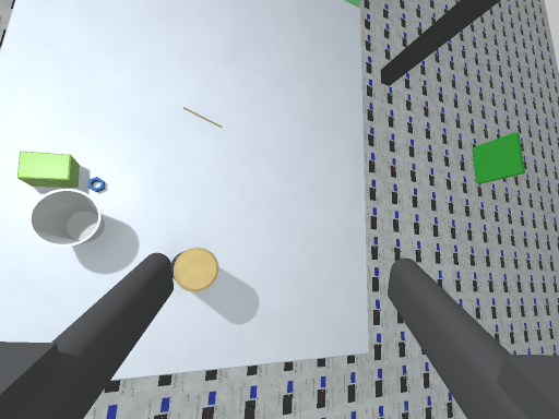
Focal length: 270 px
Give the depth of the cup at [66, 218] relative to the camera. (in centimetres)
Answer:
37.9 cm
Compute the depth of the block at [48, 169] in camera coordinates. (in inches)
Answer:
13.9 in
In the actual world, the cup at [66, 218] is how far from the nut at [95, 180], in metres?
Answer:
0.067 m
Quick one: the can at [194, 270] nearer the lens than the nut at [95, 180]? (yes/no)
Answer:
Yes
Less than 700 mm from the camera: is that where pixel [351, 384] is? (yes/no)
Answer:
No
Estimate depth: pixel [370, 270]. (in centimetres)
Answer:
170.6 cm
